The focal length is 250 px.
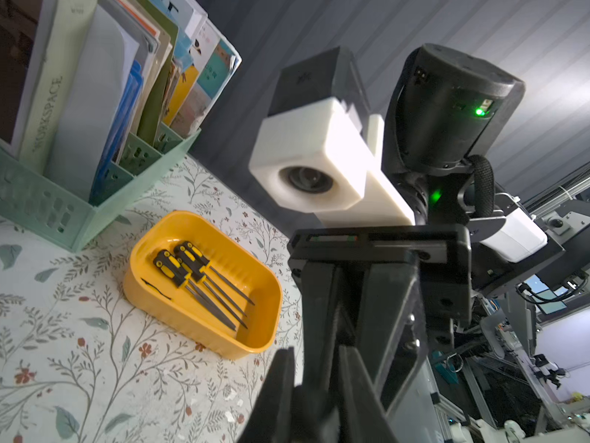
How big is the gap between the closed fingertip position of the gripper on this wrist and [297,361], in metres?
0.454

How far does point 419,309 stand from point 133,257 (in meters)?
0.343

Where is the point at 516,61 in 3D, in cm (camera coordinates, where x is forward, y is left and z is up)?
(49.8, -47.9, 32.4)

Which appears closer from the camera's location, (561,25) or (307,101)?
(307,101)

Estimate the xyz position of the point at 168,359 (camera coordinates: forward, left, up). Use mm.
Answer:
(353, 171, -176)

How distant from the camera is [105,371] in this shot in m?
0.304

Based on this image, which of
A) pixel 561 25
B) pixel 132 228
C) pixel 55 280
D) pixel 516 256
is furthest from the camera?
pixel 561 25

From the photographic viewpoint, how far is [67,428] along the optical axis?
261mm

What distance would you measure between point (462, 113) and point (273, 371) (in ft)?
0.539

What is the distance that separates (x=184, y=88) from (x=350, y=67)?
0.488 m

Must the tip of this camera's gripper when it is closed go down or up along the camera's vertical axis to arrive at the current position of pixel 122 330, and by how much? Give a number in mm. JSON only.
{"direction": "down", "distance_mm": 81}

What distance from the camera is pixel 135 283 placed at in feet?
1.075

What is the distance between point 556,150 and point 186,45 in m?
0.846

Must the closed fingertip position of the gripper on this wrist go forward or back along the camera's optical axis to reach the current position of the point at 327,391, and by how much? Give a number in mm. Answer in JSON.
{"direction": "back", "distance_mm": 25}

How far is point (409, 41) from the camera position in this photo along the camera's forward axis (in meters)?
0.506

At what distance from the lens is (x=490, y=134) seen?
0.164 meters

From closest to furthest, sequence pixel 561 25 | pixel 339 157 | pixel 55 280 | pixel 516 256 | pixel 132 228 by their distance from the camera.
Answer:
pixel 339 157 → pixel 55 280 → pixel 516 256 → pixel 132 228 → pixel 561 25

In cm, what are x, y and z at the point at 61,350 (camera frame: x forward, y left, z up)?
(29.1, 25.3, -13.2)

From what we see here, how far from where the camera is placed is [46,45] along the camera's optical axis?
0.222 meters

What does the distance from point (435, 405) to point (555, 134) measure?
31.26 inches

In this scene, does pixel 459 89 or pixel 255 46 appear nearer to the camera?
pixel 459 89

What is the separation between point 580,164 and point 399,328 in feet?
2.832

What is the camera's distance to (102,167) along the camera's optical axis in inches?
13.11

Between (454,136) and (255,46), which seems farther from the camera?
(255,46)

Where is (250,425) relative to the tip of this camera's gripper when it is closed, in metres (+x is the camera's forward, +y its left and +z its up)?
(-0.039, 0.017, 0.008)

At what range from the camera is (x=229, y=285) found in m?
0.487

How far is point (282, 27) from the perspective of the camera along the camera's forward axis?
52.4 centimetres
